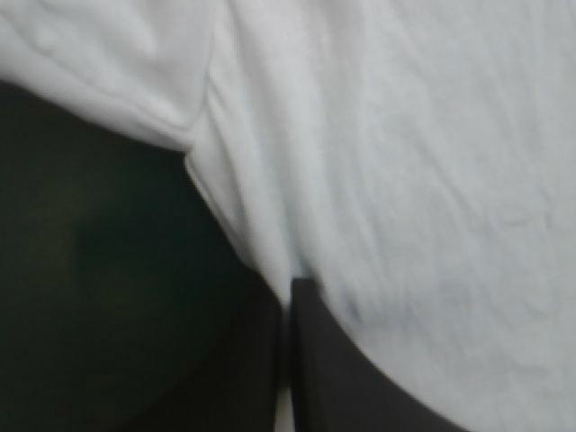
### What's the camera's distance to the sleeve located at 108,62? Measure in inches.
4.0 in.

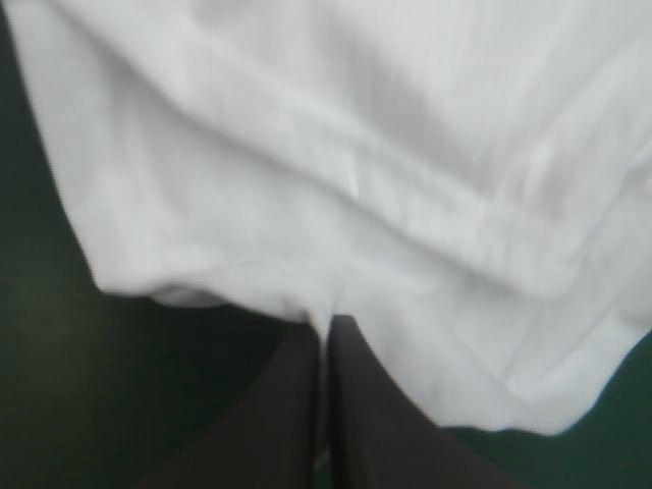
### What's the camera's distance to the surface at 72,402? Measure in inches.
6.4 in.

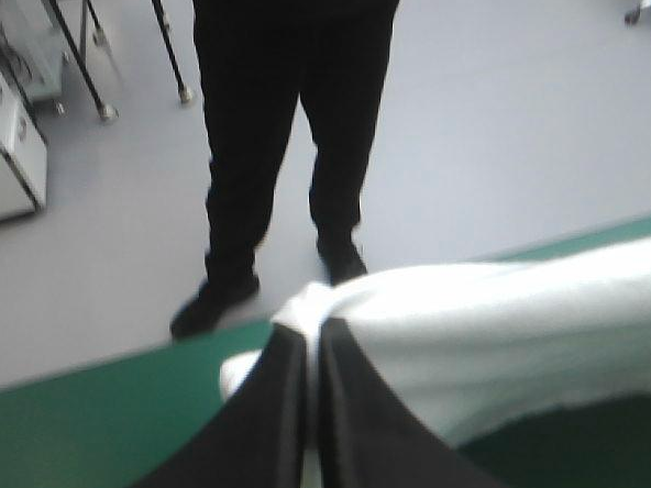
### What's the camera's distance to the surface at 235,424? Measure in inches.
3.0 in.

